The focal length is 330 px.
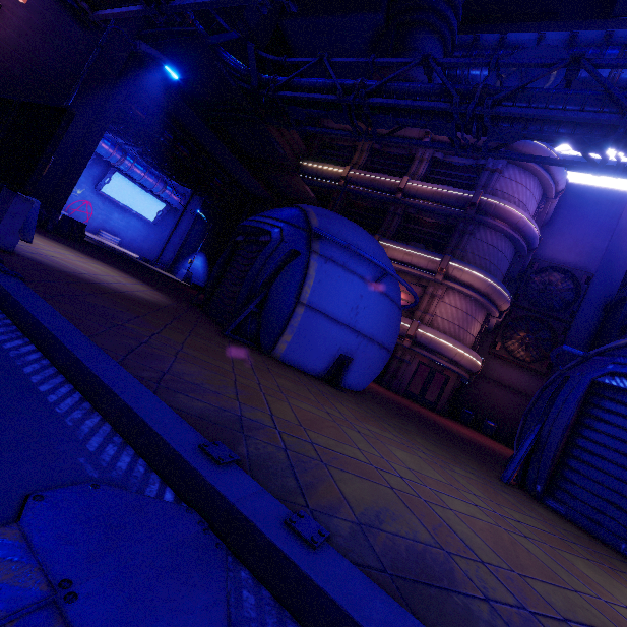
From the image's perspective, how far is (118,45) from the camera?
1508 centimetres

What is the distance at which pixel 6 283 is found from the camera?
12.8ft

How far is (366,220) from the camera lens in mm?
25051

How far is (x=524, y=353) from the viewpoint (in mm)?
24846

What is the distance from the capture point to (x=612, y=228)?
984 inches

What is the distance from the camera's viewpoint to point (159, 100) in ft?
64.2

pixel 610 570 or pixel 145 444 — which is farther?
pixel 610 570

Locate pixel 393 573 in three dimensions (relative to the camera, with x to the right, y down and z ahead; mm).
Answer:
(509, 1645, 2043)

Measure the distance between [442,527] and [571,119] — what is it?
1281 centimetres

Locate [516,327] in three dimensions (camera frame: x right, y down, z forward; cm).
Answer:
(1590, 111, 2524)

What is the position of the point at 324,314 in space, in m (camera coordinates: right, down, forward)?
(0.32, 0.03, 9.02)

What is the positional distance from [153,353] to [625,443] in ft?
29.7

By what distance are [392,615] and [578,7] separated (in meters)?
68.3

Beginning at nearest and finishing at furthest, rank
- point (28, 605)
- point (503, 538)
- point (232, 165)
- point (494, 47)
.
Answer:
point (28, 605) → point (503, 538) → point (232, 165) → point (494, 47)

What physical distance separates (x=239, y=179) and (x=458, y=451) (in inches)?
970

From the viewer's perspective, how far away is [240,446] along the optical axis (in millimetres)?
2748

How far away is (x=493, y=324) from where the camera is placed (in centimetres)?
2420

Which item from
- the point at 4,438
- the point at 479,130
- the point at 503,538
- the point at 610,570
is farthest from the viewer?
the point at 479,130

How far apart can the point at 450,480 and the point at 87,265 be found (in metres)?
10.2

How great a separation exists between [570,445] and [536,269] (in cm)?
2276

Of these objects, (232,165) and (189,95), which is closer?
(189,95)

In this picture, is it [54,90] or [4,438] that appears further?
[54,90]

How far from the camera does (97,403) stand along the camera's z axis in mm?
2491
